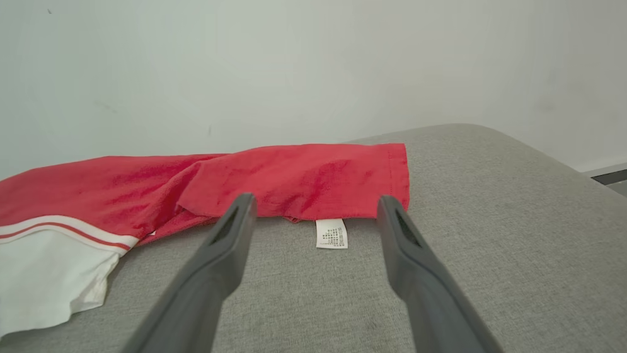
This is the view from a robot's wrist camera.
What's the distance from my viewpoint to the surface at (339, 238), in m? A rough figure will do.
It's roughly 0.25 m from the lens.
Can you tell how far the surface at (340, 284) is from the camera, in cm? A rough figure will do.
The surface at (340, 284) sits about 22 cm away.
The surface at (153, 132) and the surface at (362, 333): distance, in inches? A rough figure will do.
~21 in
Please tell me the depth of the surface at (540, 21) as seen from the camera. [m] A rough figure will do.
Maybe 0.55 m.
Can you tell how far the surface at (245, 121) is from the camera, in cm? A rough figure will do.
Approximately 57 cm.
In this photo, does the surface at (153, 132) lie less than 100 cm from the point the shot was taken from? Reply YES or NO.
YES.
